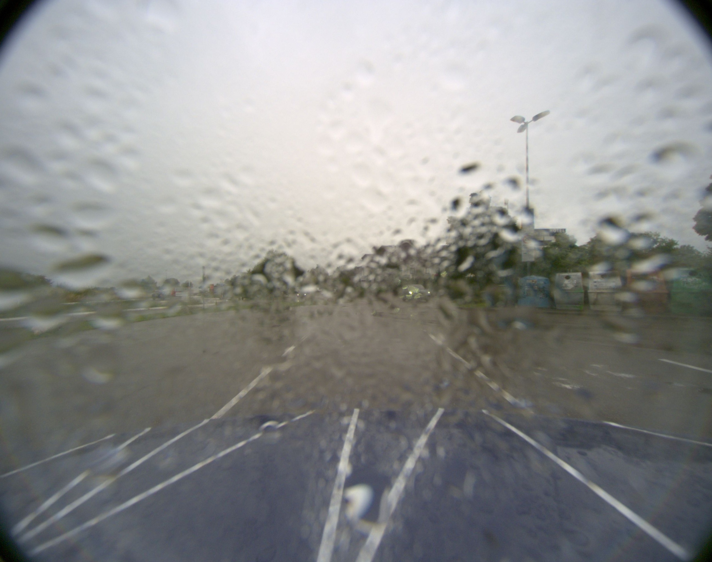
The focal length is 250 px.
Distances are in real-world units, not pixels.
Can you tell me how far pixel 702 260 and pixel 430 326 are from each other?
9.91m

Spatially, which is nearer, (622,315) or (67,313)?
(622,315)

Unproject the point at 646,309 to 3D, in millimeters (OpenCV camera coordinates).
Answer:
(11143, 995, 9625)

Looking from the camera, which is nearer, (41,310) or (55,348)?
(55,348)

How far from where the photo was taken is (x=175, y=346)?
7070 mm

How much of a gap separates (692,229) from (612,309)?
694 centimetres

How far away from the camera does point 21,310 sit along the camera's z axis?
2303 cm

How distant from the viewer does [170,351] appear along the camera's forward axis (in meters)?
6.57

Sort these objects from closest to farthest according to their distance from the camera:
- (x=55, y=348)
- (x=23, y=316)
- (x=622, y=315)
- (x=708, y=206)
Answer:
(x=55, y=348) < (x=622, y=315) < (x=708, y=206) < (x=23, y=316)

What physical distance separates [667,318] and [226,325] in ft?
55.0

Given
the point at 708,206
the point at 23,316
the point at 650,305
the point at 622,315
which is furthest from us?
the point at 23,316

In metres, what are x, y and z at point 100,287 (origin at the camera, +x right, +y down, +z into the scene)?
(-46.69, 0.70, 45.39)

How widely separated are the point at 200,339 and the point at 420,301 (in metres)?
18.1

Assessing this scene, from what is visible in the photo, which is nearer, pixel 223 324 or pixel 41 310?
pixel 223 324

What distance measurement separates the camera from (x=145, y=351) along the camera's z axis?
6571 millimetres

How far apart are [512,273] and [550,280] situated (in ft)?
109

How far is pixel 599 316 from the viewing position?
9.82m

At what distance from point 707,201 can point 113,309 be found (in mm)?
43022

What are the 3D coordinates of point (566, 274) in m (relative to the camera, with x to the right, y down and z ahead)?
(10.57, -0.45, 12.67)

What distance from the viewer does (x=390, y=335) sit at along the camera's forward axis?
26.0ft

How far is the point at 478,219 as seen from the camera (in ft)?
51.2

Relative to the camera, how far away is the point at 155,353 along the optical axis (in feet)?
21.2

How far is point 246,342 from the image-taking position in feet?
24.7
